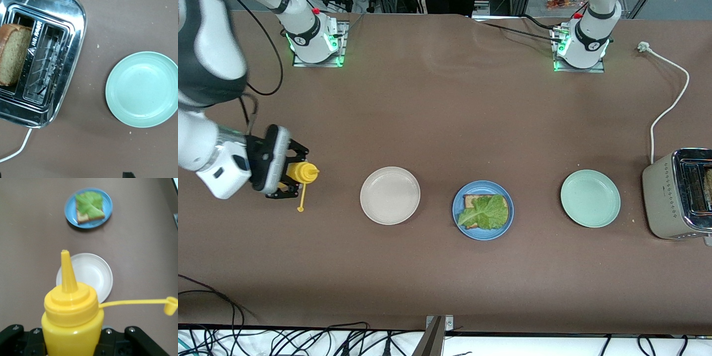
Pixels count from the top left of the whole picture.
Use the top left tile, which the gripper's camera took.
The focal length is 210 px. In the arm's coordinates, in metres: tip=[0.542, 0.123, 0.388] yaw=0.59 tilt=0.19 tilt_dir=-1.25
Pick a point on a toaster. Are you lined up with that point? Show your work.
Toaster: pixel (63, 49)
Where the gripper would land: (79, 82)
Gap right in the image: about -0.018 m
Gap up in the image: about 0.093 m
Image right, in the arm's axes = (cos(yaw), sin(yaw)) = (cos(0.59), sin(0.59)) = (0.831, 0.556)
Image up, in the arm's axes = (-sin(yaw), cos(yaw)) = (-0.556, 0.831)
Move = gap right * image right + gap up * image up = -0.018 * (0.831, 0.556) + 0.093 * (-0.556, 0.831) = (-0.067, 0.067) m
New position = tip + move = (0.542, 0.123) + (-0.067, 0.067) = (0.475, 0.190) m
Distance to move = sqrt((-0.067)^2 + 0.067^2) = 0.095 m
Lined up (within 0.02 m)? 0.095 >= 0.02, so no
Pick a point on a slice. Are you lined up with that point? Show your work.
Slice: pixel (9, 55)
Where the gripper would land: (79, 82)
Gap right in the image: about -0.106 m
Gap up in the image: about 0.086 m
Image right, in the arm's axes = (cos(yaw), sin(yaw)) = (cos(0.59), sin(0.59)) = (0.831, 0.556)
Image up, in the arm's axes = (-sin(yaw), cos(yaw)) = (-0.556, 0.831)
Move = gap right * image right + gap up * image up = -0.106 * (0.831, 0.556) + 0.086 * (-0.556, 0.831) = (-0.136, 0.013) m
New position = tip + move = (0.542, 0.123) + (-0.136, 0.013) = (0.406, 0.136) m
Distance to move = sqrt((-0.136)^2 + 0.013^2) = 0.137 m
Lined up (within 0.02 m)? 0.137 >= 0.02, so no
